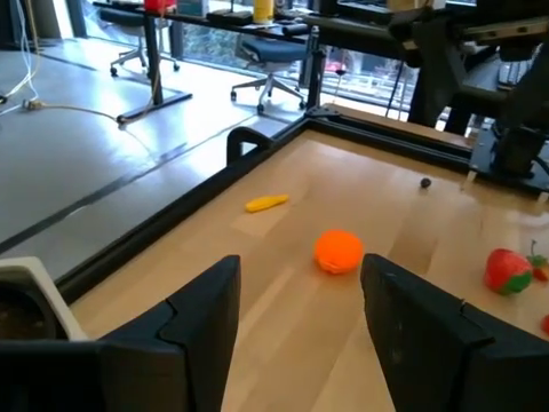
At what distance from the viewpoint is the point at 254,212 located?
49.3 cm

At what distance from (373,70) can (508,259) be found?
2.566 meters

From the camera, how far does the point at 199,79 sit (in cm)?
348.9

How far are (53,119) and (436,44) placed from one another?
2.851 m

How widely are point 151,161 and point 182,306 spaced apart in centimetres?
226.2

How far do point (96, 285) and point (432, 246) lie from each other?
1.276 ft

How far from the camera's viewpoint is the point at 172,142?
2.413 m

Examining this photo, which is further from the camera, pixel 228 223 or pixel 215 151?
pixel 215 151

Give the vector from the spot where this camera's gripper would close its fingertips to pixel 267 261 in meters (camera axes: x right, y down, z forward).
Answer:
(-0.017, 0.042, 0.309)

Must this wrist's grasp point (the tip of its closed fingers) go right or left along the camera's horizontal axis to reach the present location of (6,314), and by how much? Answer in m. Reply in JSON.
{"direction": "left", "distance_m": 0.154}

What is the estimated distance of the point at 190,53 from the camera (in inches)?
140.88

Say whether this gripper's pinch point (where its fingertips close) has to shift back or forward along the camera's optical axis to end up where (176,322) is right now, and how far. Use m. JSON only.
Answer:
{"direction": "back", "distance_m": 0.044}

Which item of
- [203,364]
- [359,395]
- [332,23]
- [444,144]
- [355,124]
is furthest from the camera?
[332,23]

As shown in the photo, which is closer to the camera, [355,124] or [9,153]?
[355,124]

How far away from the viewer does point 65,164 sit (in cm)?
209.6

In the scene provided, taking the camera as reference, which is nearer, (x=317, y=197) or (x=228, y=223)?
(x=228, y=223)

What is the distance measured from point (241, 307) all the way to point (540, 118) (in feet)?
1.658

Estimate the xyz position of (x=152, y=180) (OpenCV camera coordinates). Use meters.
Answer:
(-0.674, -0.142, 2.038)

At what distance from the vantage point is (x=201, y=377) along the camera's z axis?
0.209ft

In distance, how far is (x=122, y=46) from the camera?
3978 millimetres

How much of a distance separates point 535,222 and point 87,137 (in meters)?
2.480

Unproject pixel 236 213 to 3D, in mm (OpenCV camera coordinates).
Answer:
(-51, 10, 488)

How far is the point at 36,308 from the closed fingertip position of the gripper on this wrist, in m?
0.162

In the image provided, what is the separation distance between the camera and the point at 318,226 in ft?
1.567

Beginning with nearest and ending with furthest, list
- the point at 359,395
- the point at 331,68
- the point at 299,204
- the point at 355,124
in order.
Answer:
1. the point at 359,395
2. the point at 299,204
3. the point at 355,124
4. the point at 331,68

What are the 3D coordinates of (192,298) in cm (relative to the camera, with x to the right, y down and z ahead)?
(-1.7, 1.9, 7.5)

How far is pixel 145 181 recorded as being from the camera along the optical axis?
2.021 metres
